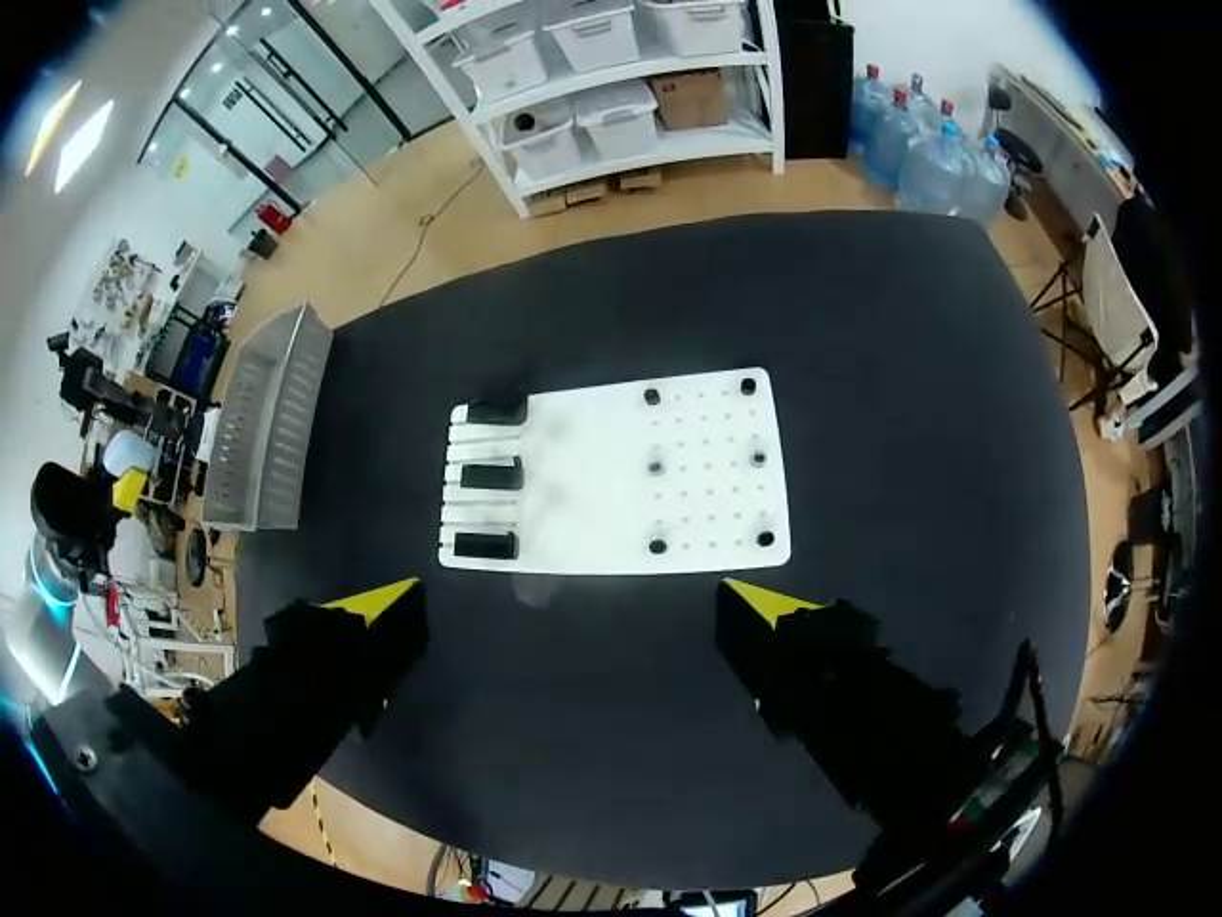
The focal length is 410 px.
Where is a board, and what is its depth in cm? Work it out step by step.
Position in the image: (631, 480)
Opposite edges: (599, 386), (617, 574)
Size in pixels = √((617 - 599)² + (574 - 386)²) = 189 px
True size ≈ 15.8 cm
Distance from the camera = focal length × true size / size in pixels = 410 × 15.8 / 189 = 34.3 cm
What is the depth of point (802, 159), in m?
1.236
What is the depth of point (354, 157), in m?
2.375
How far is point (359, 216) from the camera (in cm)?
219.0
